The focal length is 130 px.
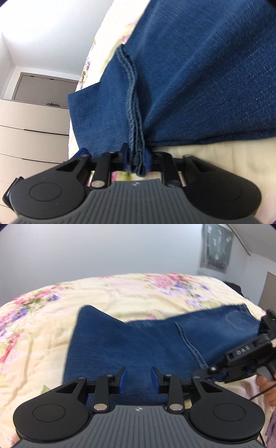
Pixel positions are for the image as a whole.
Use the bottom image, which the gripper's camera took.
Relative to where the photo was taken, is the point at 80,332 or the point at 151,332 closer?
the point at 80,332

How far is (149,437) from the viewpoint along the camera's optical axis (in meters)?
0.041

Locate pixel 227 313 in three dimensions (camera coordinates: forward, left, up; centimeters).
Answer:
(40.9, -34.9, 9.8)

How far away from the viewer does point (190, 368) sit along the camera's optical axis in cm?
22.4

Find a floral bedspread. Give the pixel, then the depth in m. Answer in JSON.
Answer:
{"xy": [120, 292], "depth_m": 0.499}

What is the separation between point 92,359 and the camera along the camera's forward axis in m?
0.184

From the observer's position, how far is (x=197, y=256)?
1.736 meters

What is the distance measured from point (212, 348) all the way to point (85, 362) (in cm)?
27.0

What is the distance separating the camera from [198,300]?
481mm

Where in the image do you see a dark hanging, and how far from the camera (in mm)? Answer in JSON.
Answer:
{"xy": [215, 246], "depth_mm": 1625}

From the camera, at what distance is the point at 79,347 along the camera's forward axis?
18.9 centimetres

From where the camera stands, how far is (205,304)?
17.99 inches

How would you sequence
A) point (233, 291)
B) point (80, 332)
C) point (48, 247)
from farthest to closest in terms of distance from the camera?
point (48, 247) > point (233, 291) > point (80, 332)

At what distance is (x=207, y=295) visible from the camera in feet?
1.780

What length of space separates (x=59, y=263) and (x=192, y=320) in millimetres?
1890

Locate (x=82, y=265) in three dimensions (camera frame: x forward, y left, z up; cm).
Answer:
(145.0, 78.2, 102.7)

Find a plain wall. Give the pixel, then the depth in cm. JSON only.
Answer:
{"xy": [120, 249], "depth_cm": 145.6}

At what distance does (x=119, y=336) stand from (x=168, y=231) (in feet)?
6.657

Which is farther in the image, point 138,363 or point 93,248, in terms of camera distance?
point 93,248

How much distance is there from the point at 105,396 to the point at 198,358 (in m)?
0.224
